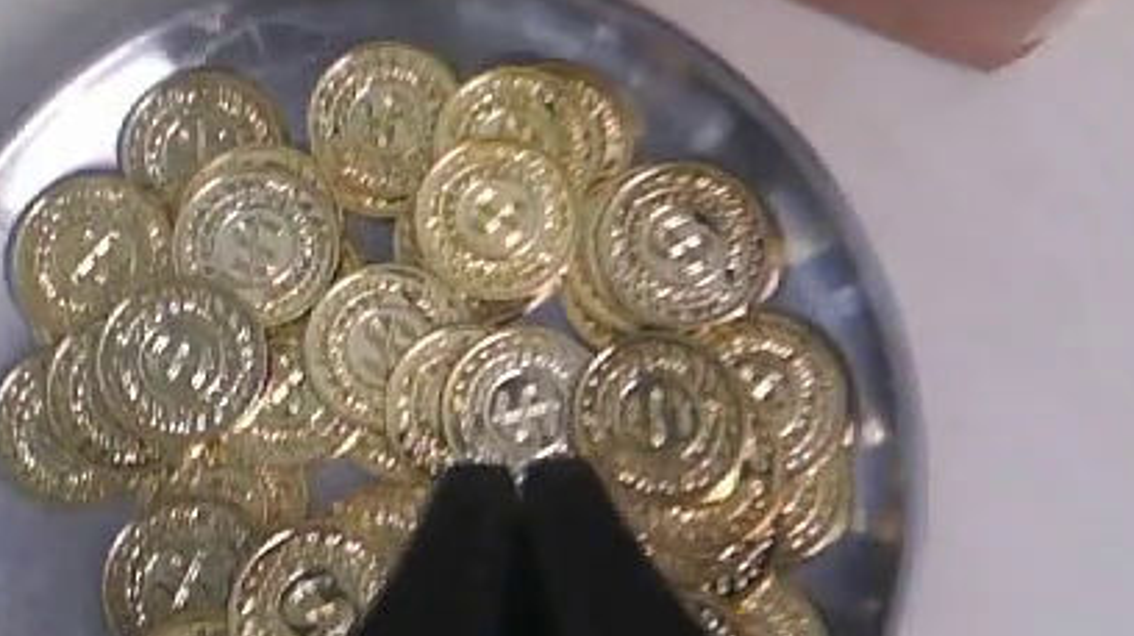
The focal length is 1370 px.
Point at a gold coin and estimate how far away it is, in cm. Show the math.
Pixel: (90, 237)
Edge pixels: (18, 298), (146, 195)
Size in the image = sqrt((146 - 18)^2 + (298 - 195)^2) = 164 px
True size: about 3.3 cm
Depth = focal length * true size / size in the image = 1370 * 3.3 / 164 = 27.6 cm
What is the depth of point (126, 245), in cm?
28.3
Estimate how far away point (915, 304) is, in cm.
27.7
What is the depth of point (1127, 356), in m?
0.271
